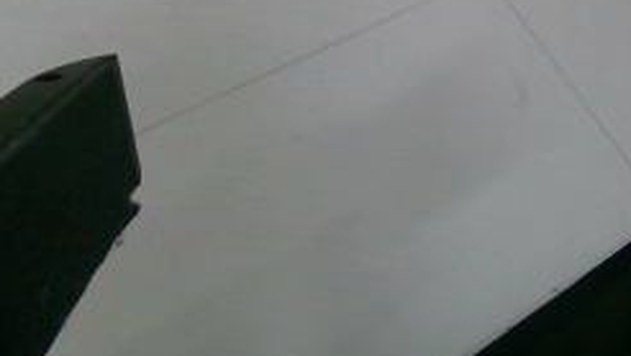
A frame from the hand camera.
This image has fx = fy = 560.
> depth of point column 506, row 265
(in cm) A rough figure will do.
17 cm.
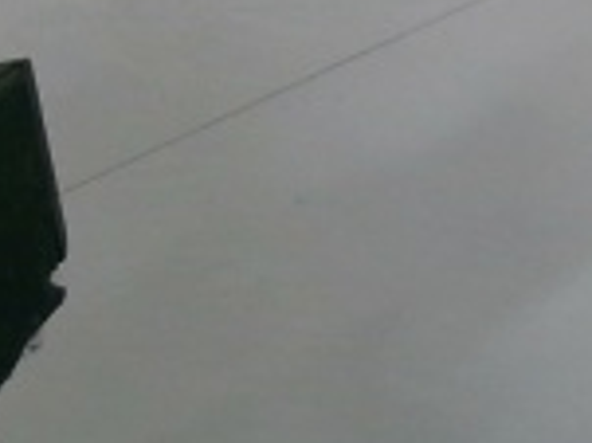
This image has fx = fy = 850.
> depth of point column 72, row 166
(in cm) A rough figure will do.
18 cm.
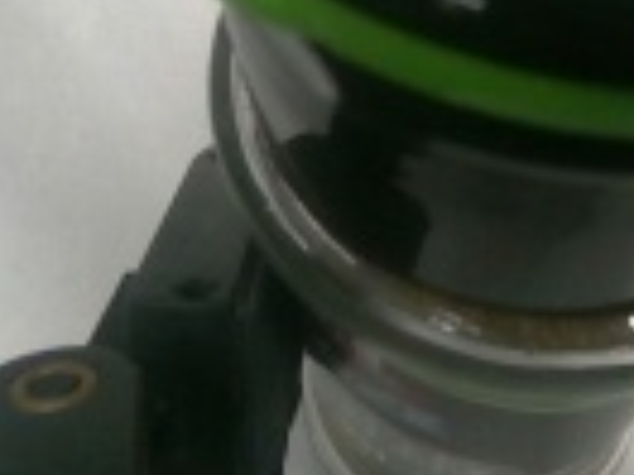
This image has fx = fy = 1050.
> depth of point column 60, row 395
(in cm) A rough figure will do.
7 cm.
